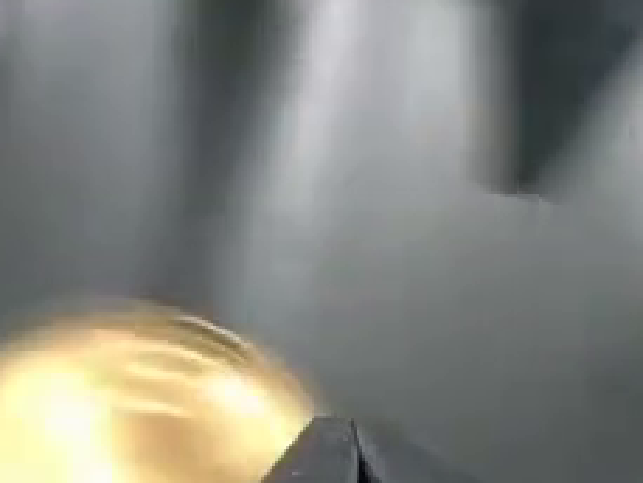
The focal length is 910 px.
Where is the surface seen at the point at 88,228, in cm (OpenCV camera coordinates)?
(-7.5, -0.4, 29.0)

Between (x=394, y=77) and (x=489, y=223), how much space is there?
8.9 cm

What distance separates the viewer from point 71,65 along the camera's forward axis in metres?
0.348

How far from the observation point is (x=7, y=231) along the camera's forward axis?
11.06 inches

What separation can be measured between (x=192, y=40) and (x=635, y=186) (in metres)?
0.189

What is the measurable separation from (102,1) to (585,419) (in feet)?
0.831

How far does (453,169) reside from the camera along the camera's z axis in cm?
35.6

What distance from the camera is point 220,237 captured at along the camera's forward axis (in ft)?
0.985

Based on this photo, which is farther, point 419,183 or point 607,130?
point 607,130

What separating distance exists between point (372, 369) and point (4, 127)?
15.3 centimetres

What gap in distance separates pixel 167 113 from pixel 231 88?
33 mm

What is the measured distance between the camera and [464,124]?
378 mm

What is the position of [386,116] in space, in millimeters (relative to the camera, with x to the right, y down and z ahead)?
(25, -49, 370)

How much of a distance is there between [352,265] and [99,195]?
8.7 cm

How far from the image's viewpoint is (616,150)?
391 mm

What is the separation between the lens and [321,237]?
0.311 metres

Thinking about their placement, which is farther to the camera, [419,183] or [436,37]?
[436,37]

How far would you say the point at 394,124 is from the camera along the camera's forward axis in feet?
1.203

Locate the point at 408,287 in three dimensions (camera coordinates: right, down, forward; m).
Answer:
(0.028, 0.016, 0.304)

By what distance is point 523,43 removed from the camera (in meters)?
0.160
